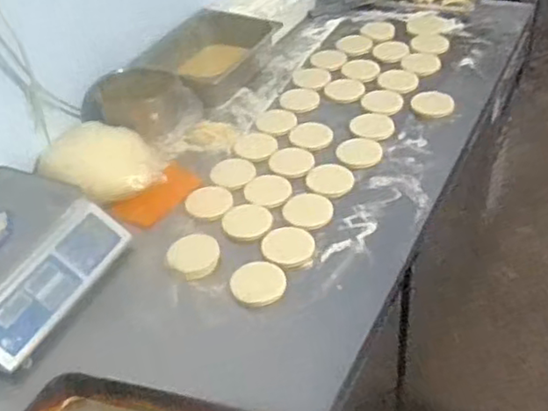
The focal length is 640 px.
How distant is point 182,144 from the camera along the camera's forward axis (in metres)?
1.480

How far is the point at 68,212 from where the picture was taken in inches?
46.99

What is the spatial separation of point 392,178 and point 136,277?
55.0 centimetres

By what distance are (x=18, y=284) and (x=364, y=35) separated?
1166mm

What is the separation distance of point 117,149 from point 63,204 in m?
0.239

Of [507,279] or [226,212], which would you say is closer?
[226,212]

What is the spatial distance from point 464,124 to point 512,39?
0.464m

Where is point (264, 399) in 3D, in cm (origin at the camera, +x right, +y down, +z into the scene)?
(-1.4, 28.8, 95.2)

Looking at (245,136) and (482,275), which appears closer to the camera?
(245,136)

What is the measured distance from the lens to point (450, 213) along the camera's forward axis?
2175 millimetres

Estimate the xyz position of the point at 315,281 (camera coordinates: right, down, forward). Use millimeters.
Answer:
(73, 133, 1122)

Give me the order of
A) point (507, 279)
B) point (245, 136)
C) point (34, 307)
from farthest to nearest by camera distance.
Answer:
point (507, 279) → point (245, 136) → point (34, 307)

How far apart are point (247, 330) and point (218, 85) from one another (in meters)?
0.736

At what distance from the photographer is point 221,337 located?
1055 mm

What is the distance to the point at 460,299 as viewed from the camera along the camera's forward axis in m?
2.175

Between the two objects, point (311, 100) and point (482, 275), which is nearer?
point (311, 100)

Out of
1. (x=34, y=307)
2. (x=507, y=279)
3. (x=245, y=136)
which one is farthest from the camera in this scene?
(x=507, y=279)

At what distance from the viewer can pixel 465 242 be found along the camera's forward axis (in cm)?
218.1

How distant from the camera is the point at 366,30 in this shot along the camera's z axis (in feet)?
5.958

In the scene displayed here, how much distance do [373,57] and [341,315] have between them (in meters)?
0.879

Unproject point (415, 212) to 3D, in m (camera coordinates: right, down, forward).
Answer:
(0.272, 0.014, 1.237)

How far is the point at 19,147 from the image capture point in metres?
1.359

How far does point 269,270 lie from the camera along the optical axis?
1.141 meters
